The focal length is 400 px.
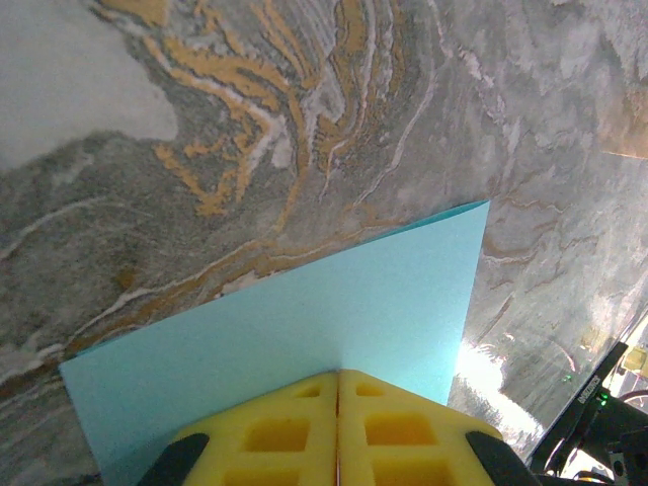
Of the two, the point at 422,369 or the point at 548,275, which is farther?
the point at 548,275

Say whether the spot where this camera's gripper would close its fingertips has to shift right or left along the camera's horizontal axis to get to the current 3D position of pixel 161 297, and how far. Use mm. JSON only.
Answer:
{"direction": "left", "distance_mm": 25}

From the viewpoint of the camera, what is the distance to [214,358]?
0.066 metres

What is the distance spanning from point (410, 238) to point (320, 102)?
4.1 centimetres

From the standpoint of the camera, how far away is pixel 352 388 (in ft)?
0.260

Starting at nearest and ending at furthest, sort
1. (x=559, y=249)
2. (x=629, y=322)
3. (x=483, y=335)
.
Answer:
1. (x=483, y=335)
2. (x=559, y=249)
3. (x=629, y=322)

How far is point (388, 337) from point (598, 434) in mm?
376

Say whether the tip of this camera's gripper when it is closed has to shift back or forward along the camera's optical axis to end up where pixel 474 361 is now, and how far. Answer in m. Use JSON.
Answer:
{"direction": "forward", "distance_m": 0.058}

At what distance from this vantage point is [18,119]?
39 millimetres

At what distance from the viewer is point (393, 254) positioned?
3.50 inches

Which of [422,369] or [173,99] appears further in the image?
[422,369]

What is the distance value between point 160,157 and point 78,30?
15 mm

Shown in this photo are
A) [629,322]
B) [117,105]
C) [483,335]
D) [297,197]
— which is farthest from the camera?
[629,322]

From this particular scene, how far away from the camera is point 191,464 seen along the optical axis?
0.184 ft

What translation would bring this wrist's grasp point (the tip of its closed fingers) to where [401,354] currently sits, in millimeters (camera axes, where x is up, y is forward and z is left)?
(5, 15, -18)

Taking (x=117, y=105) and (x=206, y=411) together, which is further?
(x=206, y=411)

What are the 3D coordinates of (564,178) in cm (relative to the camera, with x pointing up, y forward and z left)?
(2.4, 14.6, -8.7)

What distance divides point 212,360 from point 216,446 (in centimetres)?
1.3

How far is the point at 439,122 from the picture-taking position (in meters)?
0.084

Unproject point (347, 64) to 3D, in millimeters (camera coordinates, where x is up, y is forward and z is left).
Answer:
(29, 63, -3)

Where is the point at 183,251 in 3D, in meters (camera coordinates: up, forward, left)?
(-0.001, 0.056, 0.021)

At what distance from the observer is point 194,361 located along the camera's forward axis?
2.51 inches

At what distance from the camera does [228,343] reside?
0.220 feet

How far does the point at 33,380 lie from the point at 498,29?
10.5 centimetres

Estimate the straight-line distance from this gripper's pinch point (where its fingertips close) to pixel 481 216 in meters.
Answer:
0.062

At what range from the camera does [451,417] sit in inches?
2.65

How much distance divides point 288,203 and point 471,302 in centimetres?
8.7
